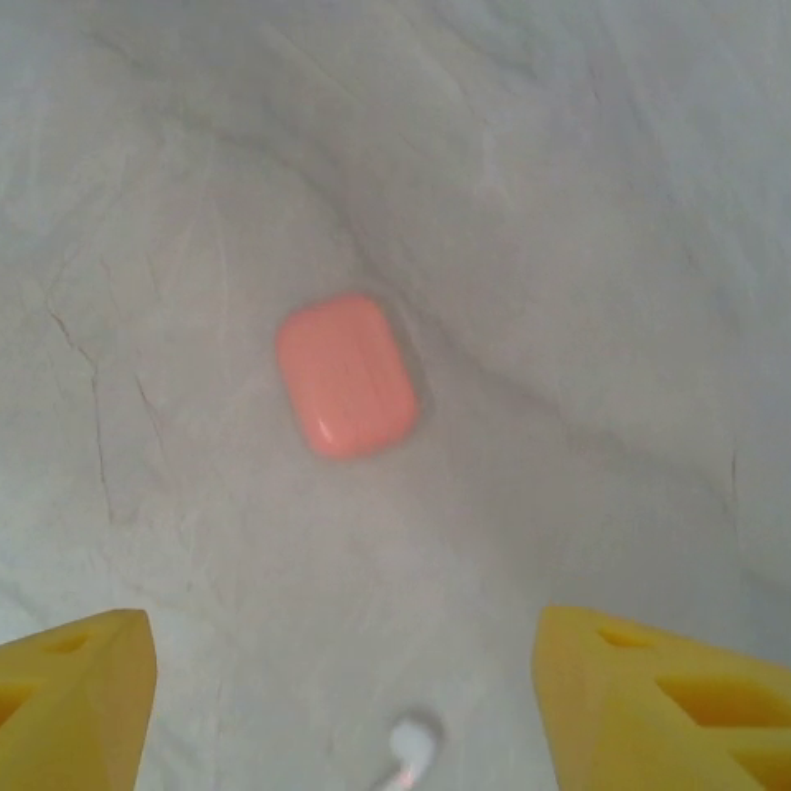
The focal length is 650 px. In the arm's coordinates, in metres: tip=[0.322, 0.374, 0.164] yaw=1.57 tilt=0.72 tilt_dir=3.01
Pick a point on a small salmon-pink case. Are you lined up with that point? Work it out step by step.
Small salmon-pink case: pixel (353, 399)
Where the gripper would land if it went straight down: (295, 594)
Gap right in the picture ≈ 0.020 m
Gap up in the picture ≈ 0.069 m
Picture right, in the arm's axes = (cos(yaw), sin(yaw)) = (cos(1.57), sin(1.57)) = (0.001, 1.000)
Picture up, in the arm's axes = (-sin(yaw), cos(yaw)) = (-1.000, 0.001)
Move = gap right × picture right + gap up × picture up = 0.020 × (0.001, 1.000) + 0.069 × (-1.000, 0.001) = (-0.069, 0.020) m
Goal = tip + move = (0.322, 0.374) + (-0.069, 0.020) = (0.253, 0.394) m
Distance to move = √((-0.069)² + 0.020²) = 0.072 m
Lined up (within 0.02 m)? 0.072 ≥ 0.02, so no
